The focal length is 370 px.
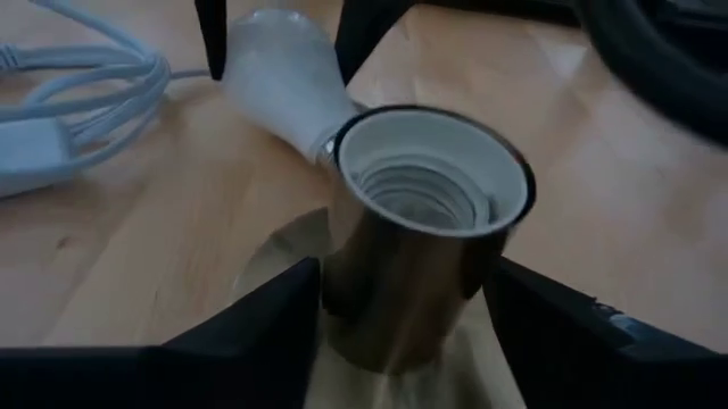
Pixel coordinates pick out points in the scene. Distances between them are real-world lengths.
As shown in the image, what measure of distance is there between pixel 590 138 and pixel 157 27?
0.320 metres

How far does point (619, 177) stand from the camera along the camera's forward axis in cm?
21.5

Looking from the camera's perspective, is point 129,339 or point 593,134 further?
point 593,134

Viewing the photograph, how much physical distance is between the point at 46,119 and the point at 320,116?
11.9cm

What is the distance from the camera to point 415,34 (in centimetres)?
32.9

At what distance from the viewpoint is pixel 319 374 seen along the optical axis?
115 millimetres

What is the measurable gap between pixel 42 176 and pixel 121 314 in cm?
7.0

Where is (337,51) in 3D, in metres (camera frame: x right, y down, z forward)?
(-0.015, -0.081, 0.189)

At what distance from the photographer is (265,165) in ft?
0.600

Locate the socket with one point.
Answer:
(427, 228)

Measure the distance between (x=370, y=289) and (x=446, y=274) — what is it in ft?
0.066

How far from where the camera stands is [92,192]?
0.512 feet

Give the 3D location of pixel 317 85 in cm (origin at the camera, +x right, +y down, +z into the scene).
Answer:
(-2.2, -5.5, 16.6)

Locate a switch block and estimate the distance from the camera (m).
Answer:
[29, 149], 0.147 m

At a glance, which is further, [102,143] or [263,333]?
[102,143]

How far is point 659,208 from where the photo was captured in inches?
7.87

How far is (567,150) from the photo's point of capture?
228mm

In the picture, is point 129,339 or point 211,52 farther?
point 211,52

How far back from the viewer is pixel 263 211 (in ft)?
0.529
